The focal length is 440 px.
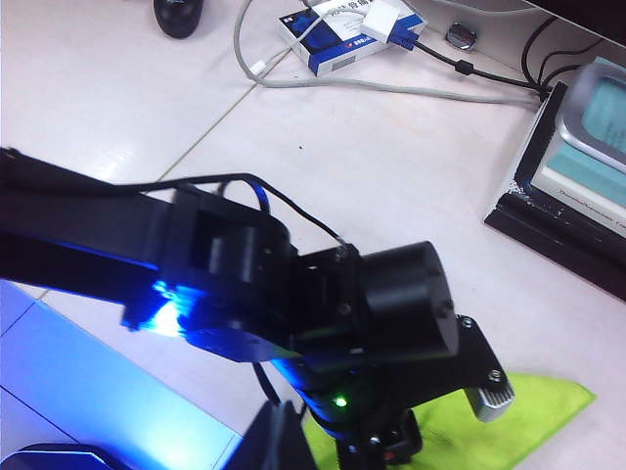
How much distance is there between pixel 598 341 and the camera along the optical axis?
455mm

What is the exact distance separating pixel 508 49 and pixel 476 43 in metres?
0.046

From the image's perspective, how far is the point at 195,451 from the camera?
3.308ft

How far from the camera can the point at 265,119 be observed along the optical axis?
1.765ft

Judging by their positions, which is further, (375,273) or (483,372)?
(483,372)

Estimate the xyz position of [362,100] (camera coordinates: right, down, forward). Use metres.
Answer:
(0.057, -0.172, 0.575)

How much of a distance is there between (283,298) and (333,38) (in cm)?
47.3

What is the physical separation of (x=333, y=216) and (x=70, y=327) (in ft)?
3.020

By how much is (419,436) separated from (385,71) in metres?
0.470

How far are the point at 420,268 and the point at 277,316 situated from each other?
0.236 ft

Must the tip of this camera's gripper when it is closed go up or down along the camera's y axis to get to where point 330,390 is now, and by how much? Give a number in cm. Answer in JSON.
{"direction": "down", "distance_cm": 5.7}

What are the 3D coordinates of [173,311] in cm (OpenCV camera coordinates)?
(-6.3, 3.4, 19.2)

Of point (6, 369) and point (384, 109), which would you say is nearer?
point (384, 109)

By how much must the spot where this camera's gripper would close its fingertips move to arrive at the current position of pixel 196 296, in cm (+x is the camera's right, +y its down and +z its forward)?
(-4.2, -1.1, 8.8)

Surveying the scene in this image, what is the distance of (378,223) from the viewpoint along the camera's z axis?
487 millimetres

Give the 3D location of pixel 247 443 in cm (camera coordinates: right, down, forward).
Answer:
(-1.3, 3.8, 8.1)

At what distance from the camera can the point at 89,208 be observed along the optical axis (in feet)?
0.587

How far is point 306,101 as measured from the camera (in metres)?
0.561

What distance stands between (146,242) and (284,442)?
0.125 meters

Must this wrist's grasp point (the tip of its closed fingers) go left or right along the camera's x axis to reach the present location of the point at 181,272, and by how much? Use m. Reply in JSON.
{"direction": "left", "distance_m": 0.047}

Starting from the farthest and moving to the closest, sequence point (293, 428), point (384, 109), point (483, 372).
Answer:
point (384, 109), point (483, 372), point (293, 428)

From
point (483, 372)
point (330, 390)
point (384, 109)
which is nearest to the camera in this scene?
point (330, 390)

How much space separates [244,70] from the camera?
555 mm

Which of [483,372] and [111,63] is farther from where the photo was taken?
[111,63]

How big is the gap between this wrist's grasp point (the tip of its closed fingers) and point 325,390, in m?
0.182

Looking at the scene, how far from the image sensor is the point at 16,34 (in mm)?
551

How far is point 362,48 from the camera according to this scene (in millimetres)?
596
